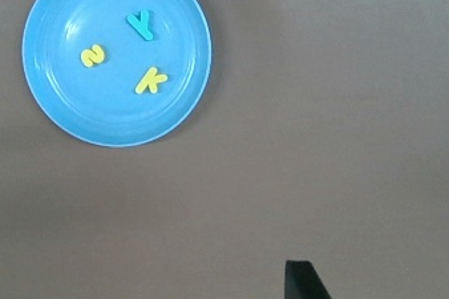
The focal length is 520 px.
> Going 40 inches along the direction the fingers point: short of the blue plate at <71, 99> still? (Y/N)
N
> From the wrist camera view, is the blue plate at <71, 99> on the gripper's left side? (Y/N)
Y
